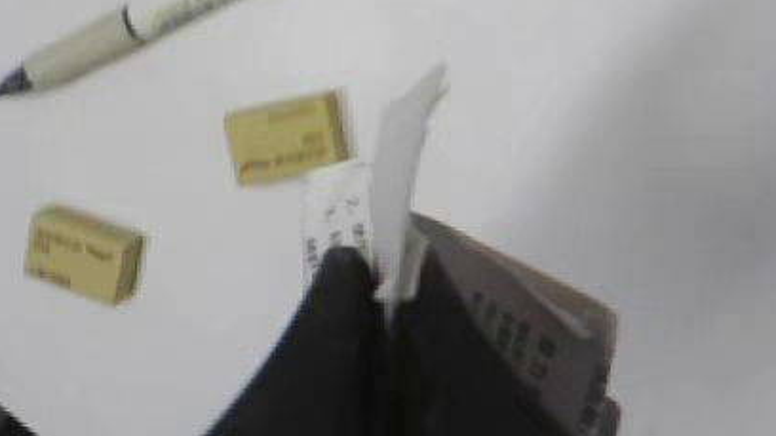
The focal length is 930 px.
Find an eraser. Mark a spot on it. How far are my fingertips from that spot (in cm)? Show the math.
Where the fingertips would meet: at (384, 322), depth ≈ 12.1 cm
Eraser: at (78, 252), depth ≈ 28.6 cm
Forward = object depth - fingertip depth = 28.6 - 12.1 = 16.5 cm
Right of the fingertips ≈ -9.5 cm
Down from the fingertips ≈ 1.3 cm
Distance = √(forward² + right² + down²) = √(16.5² + (-9.5)² + 1.3²) = 19.1 cm
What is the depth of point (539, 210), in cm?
25.8
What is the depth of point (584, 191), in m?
0.254
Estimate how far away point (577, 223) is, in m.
0.256
